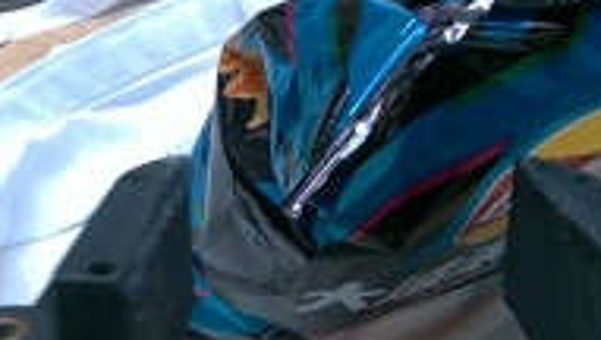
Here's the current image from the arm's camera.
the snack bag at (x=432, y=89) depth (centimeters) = 10.0
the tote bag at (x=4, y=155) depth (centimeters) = 27.1
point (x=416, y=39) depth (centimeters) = 9.7
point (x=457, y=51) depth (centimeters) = 10.1
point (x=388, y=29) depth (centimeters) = 9.8
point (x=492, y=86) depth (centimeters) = 12.1
